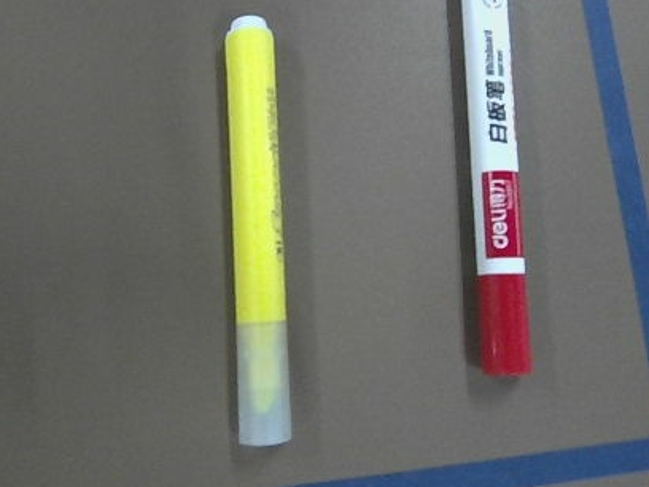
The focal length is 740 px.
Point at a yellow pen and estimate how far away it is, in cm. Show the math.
Location: (258, 244)
Edges: (250, 16), (265, 444)
Apparent size = √((265 - 250)² + (444 - 16)²) = 428 px
Real size ≈ 13.3 cm
Distance from the camera = focal length × real size / apparent size = 740 × 13.3 / 428 = 23.0 cm
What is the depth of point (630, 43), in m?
0.269
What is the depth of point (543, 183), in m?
0.256
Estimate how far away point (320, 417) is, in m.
0.232
